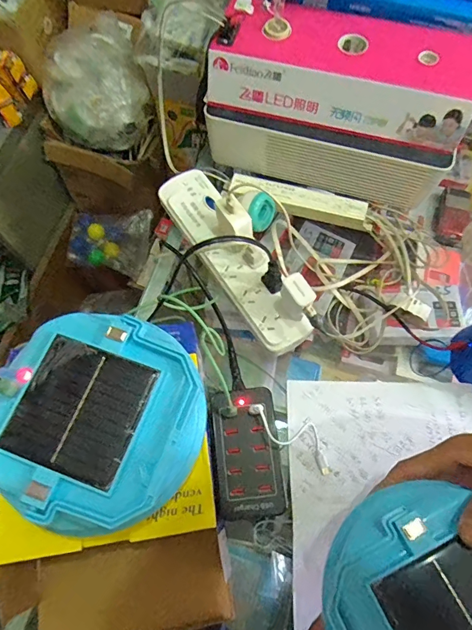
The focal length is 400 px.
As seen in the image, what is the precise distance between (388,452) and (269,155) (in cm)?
39.3

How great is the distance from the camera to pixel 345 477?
42.3 centimetres

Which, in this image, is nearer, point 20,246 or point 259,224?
point 259,224

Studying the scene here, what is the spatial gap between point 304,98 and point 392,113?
0.100 m

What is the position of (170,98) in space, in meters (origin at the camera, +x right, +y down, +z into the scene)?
(-0.141, -0.465, 0.862)

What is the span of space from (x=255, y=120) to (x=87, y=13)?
2.396 ft

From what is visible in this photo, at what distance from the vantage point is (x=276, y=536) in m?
0.598

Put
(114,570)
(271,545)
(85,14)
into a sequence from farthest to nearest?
(85,14)
(271,545)
(114,570)

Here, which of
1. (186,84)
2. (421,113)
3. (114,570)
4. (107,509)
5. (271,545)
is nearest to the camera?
(107,509)

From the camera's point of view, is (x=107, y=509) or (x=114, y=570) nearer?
(x=107, y=509)

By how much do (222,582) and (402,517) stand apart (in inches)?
8.12

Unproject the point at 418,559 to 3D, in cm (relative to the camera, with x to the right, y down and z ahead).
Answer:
(12.5, 16.7, 27.5)

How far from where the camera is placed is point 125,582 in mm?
384

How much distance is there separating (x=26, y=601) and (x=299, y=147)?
55.7cm

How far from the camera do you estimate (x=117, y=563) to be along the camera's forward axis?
0.388m

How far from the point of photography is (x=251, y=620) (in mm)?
508

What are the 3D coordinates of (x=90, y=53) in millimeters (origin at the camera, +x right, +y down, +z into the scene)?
(-308, -554, 851)

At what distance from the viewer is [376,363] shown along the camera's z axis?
0.683 metres

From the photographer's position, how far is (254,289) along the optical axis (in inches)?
18.70

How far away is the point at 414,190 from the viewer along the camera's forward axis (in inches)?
20.09

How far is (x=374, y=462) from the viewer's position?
432 millimetres

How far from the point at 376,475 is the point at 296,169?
0.390 meters

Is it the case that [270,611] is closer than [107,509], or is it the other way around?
[107,509]
